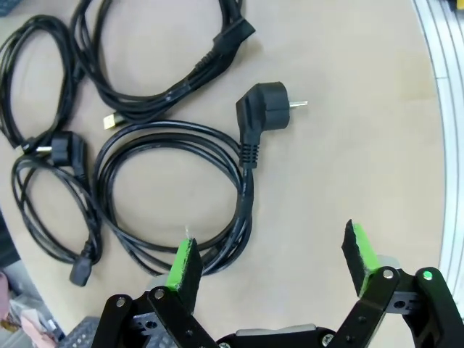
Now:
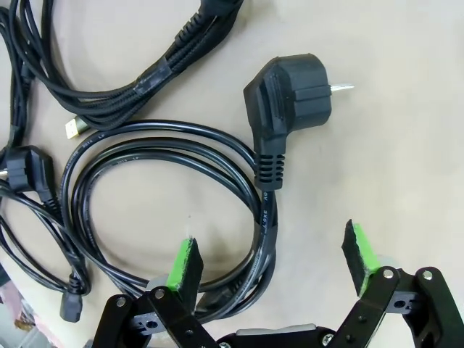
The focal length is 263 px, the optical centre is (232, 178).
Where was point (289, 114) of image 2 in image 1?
[262, 118]
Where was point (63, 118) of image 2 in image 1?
[102, 113]
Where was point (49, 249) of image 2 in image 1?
[68, 221]
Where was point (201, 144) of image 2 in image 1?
[205, 139]
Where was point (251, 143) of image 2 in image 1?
[238, 138]
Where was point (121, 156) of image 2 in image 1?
[147, 144]
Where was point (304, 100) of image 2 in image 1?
[271, 110]
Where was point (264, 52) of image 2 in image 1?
[252, 79]
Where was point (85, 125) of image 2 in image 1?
[122, 119]
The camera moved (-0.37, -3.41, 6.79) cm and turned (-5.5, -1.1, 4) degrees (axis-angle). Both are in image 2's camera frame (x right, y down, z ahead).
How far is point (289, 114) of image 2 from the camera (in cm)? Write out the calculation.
In image 1: (262, 118)
Lens distortion: small
Corrected for the turn = (262, 118) rotated by (5.5, 1.1, -4) degrees = (263, 88)
Parallax in x = 263 - 289 = -26 px
Pixels from centre = 263 - 232 = 31 px
Depth = (focal length * move right - pixels from centre * move ahead) / parallax = (263 * (-0.37) - 31 * 6.79) / (-26) = (-97.31 - 210.49) / (-26) = -307.8 / (-26) = 11.8 cm
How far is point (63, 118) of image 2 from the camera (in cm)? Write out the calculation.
In image 1: (102, 113)
Lens distortion: too large to triangulate
Depth by eye ≈ 16.8 cm
